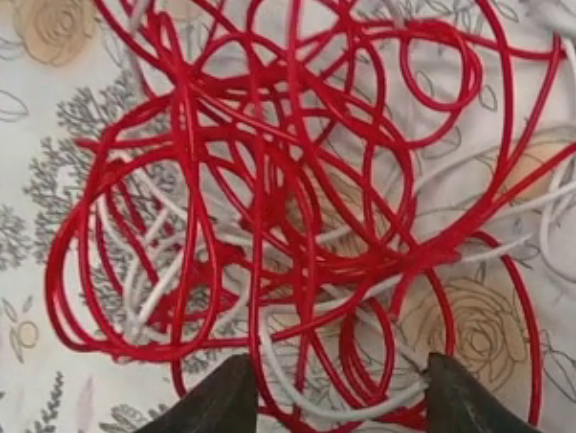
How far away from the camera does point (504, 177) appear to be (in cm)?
16.2

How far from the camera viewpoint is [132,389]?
0.200m

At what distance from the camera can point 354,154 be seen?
0.178 meters

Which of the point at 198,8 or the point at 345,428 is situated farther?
the point at 198,8

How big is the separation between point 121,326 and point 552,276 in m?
0.111

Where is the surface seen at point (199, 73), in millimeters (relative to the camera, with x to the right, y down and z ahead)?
(-21, -35, 191)

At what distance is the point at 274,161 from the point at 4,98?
4.14 inches

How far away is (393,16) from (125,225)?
0.086m

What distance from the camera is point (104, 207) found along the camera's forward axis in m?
0.206

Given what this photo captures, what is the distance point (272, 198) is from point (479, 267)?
48mm

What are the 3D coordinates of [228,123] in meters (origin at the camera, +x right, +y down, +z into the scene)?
(-0.013, -0.021, 0.172)

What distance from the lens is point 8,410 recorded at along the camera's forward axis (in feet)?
0.711

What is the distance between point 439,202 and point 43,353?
119mm

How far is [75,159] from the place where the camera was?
21.6cm

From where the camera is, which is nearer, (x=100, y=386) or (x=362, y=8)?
(x=362, y=8)

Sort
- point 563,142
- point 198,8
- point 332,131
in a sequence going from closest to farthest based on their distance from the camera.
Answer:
point 563,142
point 332,131
point 198,8

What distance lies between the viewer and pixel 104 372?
20.4cm

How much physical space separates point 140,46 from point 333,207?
75 mm

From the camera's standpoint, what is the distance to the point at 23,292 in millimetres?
219

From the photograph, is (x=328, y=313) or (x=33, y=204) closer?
(x=328, y=313)

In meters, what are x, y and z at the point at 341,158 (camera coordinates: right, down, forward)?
(0.013, -0.014, 0.179)

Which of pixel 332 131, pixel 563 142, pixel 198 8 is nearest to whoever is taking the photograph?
pixel 563 142

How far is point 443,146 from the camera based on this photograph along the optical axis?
0.562ft
